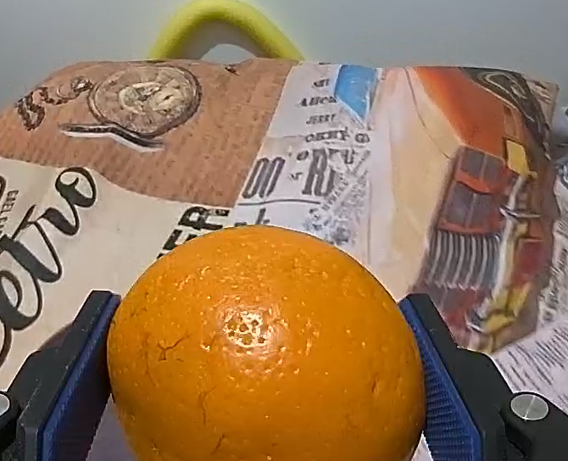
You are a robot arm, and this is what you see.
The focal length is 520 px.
(1) What distance separates the spot at pixel (379, 277) from the camera? Report lengths in m.
Solution: 0.375 meters
(2) The spot at pixel (11, 284) to the spot at pixel (344, 350), how far? Report lengths in m.
Solution: 0.379 meters
(3) How far is the orange at (267, 386) from me, looking through this camera? Report lengths in m.
Solution: 0.082 meters
